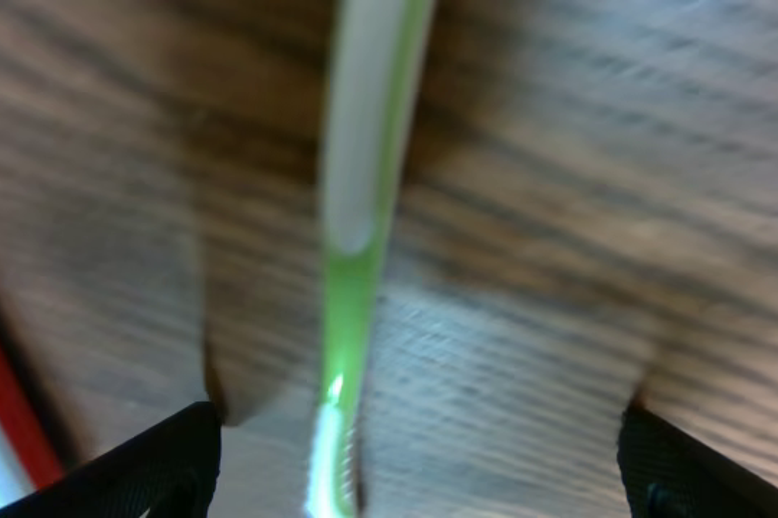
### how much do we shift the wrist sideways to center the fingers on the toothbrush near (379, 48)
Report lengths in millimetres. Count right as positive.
-5

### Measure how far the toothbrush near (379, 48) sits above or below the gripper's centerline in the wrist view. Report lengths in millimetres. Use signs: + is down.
-70

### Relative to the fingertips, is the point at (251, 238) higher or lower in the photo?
higher

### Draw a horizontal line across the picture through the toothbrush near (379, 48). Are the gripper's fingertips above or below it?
below

